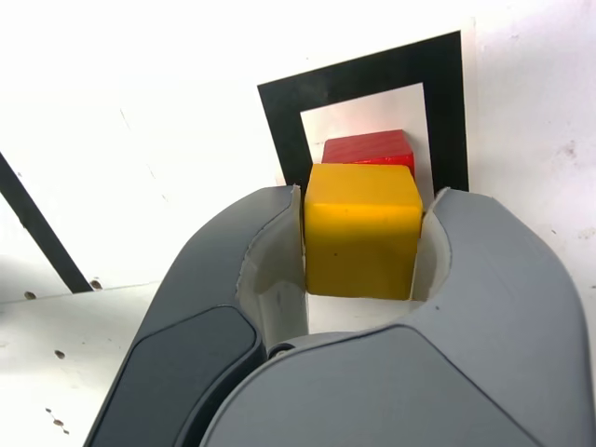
how far away is the spot at x=23, y=389 from the camera in this shot
A: 514 millimeters
B: 739 millimeters
C: 1063 millimeters
D: 357 millimeters
D
What distance separates the spot at x=60, y=385 from the camera?
A: 999 millimeters
B: 587 millimeters
C: 344 millimeters
C
Can you tell if the spot at x=28, y=56 is more than 130 millimeters away from the camera?
A: No
B: Yes
B
Range to the spot at x=412, y=137?
A: 285 millimeters
B: 187 millimeters
B
Straight-line distance, the spot at x=23, y=389 to the spot at x=28, y=56?
A: 328 millimeters
B: 568 millimeters
A
Need depth of the spot at x=494, y=155 from the camera.
A: 770 millimeters
B: 379 millimeters
C: 1567 millimeters
D: 186 millimeters
D
